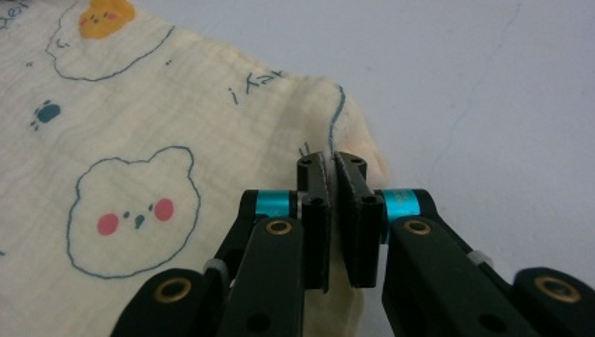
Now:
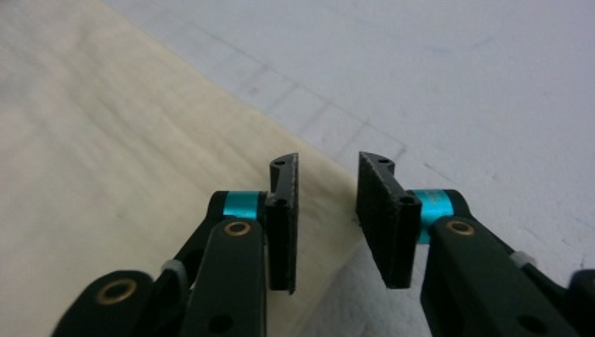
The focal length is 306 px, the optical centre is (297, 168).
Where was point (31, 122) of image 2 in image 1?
out of view
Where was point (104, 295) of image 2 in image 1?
on the gripper
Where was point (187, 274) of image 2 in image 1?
on the gripper
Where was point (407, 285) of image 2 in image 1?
on the gripper
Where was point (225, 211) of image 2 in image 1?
on the gripper
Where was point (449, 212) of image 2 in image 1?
on the gripper
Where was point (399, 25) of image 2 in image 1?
hidden
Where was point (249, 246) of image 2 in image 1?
on the gripper
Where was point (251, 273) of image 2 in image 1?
on the gripper
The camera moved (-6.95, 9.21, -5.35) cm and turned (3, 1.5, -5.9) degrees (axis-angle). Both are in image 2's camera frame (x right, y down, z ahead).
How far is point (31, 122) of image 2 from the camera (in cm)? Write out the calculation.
Match in image 1: out of view, so can't triangulate
Estimated depth ~ 13.9 cm
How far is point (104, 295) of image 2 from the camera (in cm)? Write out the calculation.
Match in image 1: it moves with the camera, so can't triangulate
Estimated depth ~ 5.3 cm
